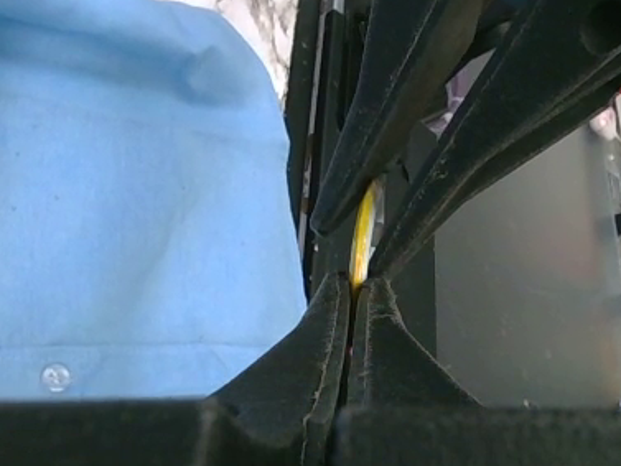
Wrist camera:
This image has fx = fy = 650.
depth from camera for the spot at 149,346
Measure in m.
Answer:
0.315 meters, roughly.
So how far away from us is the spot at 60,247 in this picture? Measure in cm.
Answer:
About 30.2 centimeters from the camera.
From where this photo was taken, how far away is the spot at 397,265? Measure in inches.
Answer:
I'd estimate 5.8 inches.
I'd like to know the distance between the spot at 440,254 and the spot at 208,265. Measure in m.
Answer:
~0.221 meters
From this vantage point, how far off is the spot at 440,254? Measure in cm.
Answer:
Somewhere near 50.9 centimeters.
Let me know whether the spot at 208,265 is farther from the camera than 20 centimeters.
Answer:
yes
